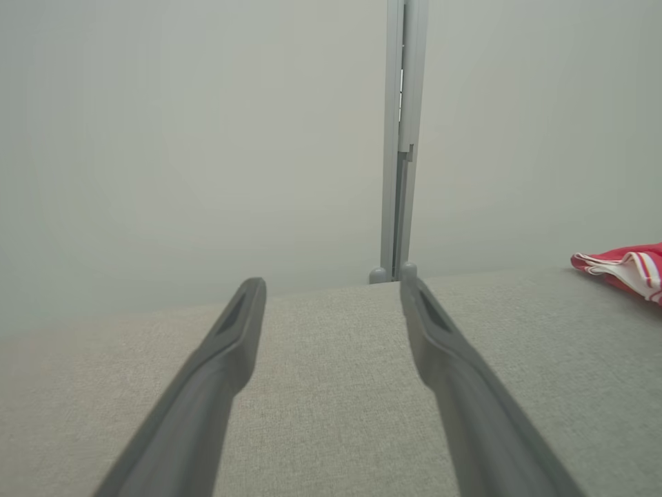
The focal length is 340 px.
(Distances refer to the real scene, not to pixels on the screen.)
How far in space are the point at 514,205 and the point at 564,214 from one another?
13.9 centimetres

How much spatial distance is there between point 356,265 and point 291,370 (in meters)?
0.46

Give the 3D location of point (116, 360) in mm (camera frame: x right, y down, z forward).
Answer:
(-198, 104, 317)

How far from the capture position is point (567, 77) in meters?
0.64

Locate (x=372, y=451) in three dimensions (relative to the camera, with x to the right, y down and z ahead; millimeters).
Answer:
(26, 126, 213)

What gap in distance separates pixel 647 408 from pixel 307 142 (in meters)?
0.55

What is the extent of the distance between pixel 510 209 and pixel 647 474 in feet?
2.11

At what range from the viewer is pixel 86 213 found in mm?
580

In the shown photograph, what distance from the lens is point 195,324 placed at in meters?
0.37

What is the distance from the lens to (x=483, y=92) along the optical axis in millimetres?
630

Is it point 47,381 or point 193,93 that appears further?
point 193,93

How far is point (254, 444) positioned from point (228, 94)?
51.0 cm

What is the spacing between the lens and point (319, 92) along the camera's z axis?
22.60 inches

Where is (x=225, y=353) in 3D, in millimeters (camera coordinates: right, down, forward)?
(-23, 23, 75)

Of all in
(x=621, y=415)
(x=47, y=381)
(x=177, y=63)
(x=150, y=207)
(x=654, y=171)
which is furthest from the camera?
(x=654, y=171)

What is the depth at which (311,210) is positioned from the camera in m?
0.66

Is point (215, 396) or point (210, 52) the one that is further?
point (210, 52)

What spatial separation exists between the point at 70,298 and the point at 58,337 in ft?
1.10

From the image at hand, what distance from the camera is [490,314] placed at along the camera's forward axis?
0.34m

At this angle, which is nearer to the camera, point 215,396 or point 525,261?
point 215,396

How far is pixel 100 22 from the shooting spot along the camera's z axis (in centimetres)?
47.2

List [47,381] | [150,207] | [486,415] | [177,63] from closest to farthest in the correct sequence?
1. [486,415]
2. [47,381]
3. [177,63]
4. [150,207]

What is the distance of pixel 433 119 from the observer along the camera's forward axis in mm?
636
